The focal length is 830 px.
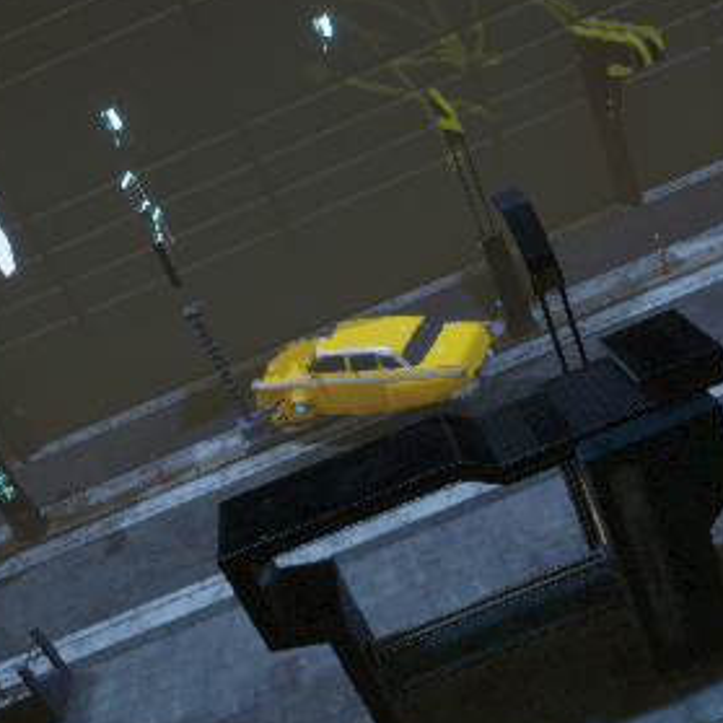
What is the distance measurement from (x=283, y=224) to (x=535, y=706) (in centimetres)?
1430

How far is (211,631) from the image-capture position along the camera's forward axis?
14.3 meters

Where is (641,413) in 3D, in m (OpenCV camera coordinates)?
(3.04, 0.52, 9.26)

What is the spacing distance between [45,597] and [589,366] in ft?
40.1

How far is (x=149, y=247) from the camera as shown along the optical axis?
70.0ft

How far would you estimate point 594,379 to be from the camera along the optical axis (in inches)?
394

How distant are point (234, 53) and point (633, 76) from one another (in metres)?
10.3

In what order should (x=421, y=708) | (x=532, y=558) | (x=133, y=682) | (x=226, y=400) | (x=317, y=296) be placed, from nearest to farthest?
(x=421, y=708)
(x=532, y=558)
(x=133, y=682)
(x=226, y=400)
(x=317, y=296)

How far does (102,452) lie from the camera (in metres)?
21.6

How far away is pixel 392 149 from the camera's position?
21017 millimetres

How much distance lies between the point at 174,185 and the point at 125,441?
6.76 metres

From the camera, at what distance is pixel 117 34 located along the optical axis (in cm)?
1891

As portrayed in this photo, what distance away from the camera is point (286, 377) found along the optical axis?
17.4 m

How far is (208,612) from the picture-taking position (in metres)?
14.7

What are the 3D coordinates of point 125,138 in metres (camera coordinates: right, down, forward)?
(-5.93, -5.64, 20.17)

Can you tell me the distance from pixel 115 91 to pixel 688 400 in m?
15.8

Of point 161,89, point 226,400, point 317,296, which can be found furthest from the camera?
point 317,296

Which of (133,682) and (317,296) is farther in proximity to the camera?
(317,296)

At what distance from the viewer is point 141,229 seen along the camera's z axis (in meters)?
21.0

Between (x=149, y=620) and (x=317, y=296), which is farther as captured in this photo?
(x=317, y=296)

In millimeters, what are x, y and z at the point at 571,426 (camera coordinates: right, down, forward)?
(2326, 676, 9442)

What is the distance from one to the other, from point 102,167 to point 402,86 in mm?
7841

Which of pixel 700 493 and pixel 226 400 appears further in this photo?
pixel 226 400
